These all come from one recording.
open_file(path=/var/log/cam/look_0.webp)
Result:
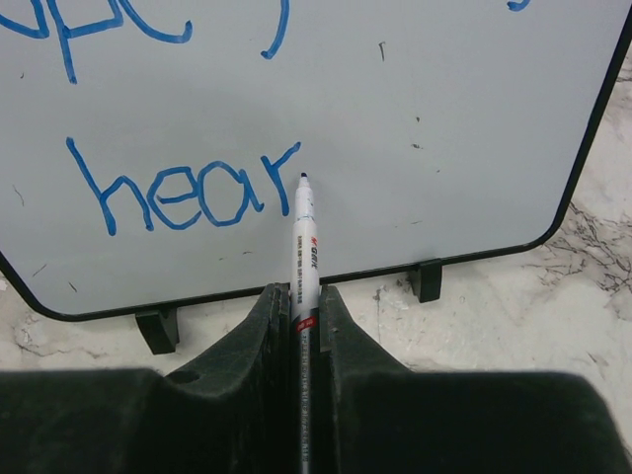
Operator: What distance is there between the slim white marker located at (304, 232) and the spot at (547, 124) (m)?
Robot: 0.126 meters
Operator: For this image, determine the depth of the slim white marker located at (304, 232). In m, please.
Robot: 0.163 meters
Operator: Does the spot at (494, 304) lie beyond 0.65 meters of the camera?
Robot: No
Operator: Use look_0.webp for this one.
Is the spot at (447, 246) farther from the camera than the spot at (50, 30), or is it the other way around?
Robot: The spot at (447, 246)
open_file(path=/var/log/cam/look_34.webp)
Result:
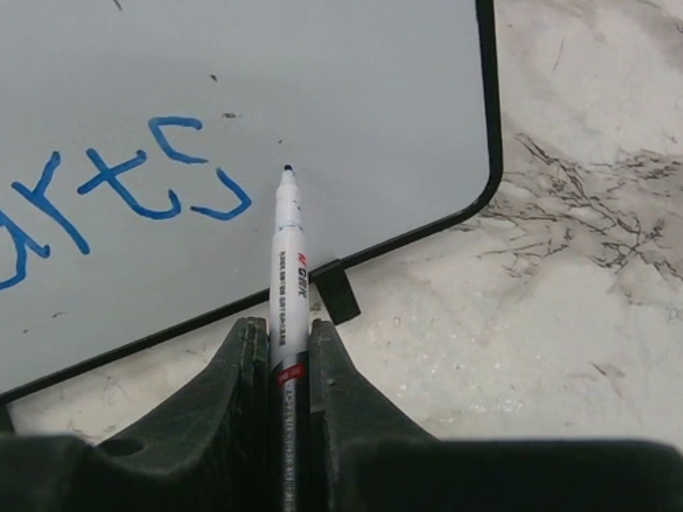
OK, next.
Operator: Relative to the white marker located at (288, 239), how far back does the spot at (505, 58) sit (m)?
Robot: 0.133 meters
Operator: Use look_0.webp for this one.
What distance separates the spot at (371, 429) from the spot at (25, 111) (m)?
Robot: 0.190 meters
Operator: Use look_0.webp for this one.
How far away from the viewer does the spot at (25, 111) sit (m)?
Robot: 0.166 meters
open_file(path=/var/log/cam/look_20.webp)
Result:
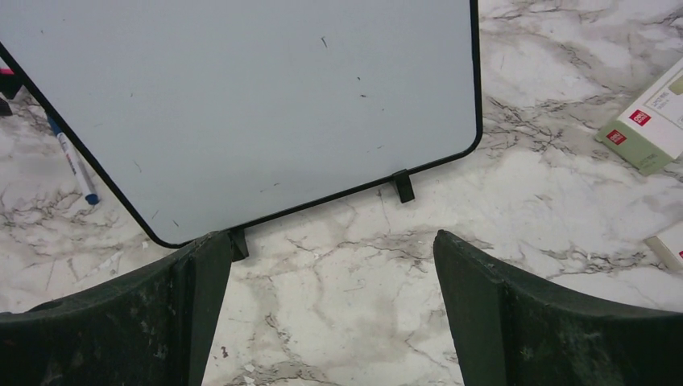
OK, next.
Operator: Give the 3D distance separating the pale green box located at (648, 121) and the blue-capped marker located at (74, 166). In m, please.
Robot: 0.559 meters
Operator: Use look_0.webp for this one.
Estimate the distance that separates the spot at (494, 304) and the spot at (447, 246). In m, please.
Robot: 0.067 meters
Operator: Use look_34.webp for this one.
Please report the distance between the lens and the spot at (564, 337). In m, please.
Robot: 0.268 meters
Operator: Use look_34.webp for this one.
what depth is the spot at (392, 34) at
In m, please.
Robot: 0.185 meters
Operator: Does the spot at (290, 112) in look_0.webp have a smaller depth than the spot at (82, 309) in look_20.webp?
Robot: No
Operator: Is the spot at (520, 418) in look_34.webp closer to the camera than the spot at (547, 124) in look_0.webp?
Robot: No
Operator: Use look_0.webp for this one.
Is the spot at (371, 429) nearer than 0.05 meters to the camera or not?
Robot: Yes
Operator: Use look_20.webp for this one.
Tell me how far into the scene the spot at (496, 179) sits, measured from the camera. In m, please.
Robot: 0.325 meters
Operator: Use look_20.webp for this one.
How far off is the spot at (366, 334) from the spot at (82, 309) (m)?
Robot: 0.252 meters
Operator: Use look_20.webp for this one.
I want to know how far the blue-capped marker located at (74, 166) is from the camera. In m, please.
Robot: 0.376 meters
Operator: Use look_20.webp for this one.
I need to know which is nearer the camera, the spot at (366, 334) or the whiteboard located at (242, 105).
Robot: The whiteboard located at (242, 105)
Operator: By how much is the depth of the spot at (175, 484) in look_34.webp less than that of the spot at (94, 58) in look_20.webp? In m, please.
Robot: 0.175 meters
